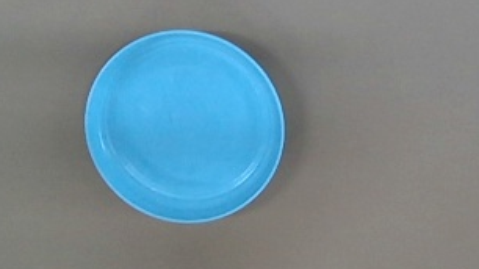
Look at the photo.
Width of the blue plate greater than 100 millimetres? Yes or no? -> yes
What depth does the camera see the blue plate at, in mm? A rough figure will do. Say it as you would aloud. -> six hundred eighteen millimetres
